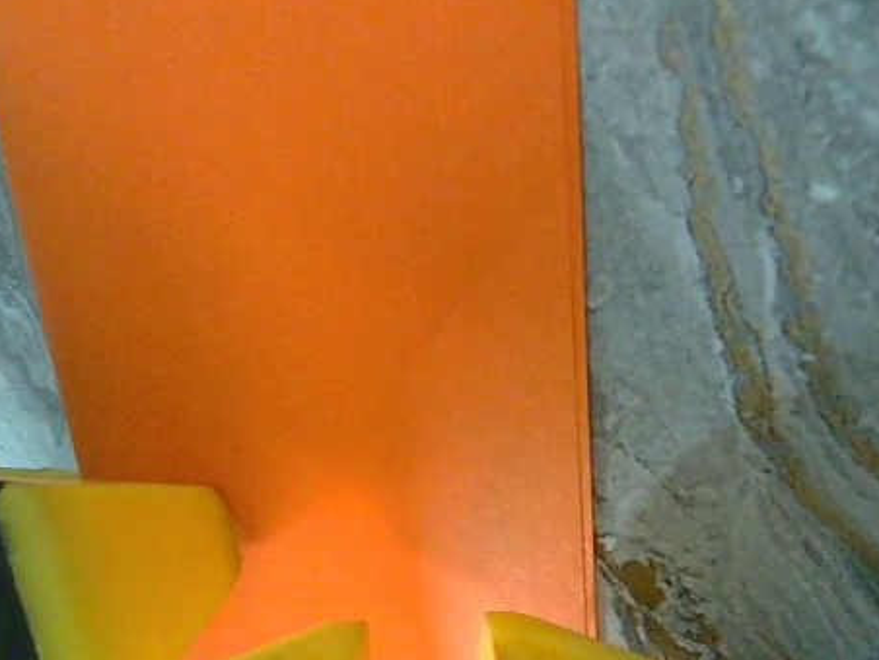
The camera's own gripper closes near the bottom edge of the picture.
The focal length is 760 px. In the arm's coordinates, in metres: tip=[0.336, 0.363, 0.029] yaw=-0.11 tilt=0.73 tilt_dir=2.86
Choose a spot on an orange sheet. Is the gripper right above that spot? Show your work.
Orange sheet: pixel (288, 119)
Where the gripper would land: (474, 615)
Error right in the image ≈ -0.027 m
Error up in the image ≈ 0.062 m
Image right, in the arm's axes = (cos(yaw), sin(yaw)) = (cos(-0.11), sin(-0.11)) = (0.994, -0.110)
Image up, in the arm's axes = (-sin(yaw), cos(yaw)) = (0.110, 0.994)
Move = error right * image right + error up * image up = -0.027 * (0.994, -0.110) + 0.062 * (0.110, 0.994) = (-0.020, 0.065) m
Goal = tip + move = (0.336, 0.363) + (-0.020, 0.065) = (0.316, 0.428) m
Length of the move = sqrt((-0.020)^2 + 0.065^2) = 0.068 m
Lined up (within 0.02 m)? 0.068 >= 0.02, so no
